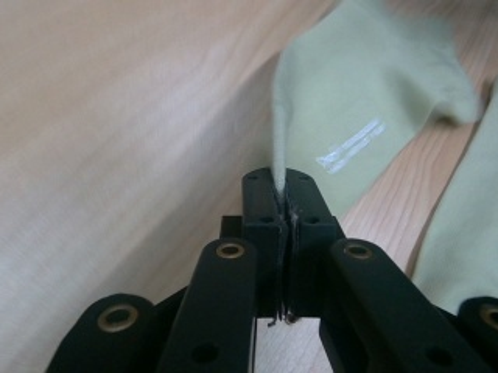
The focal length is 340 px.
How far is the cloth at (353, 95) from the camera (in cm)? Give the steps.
True size ≈ 7.7 cm
Edge pixels: (309, 32), (395, 154)
Size in pixels = √((395 − 309)² + (154 − 32)²) = 149 px
Distance from the camera = focal length × true size ÷ size in pixels = 340 × 7.7 ÷ 149 = 17.6 cm
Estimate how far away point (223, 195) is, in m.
0.138
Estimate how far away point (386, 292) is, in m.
0.061
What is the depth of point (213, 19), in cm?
17.3
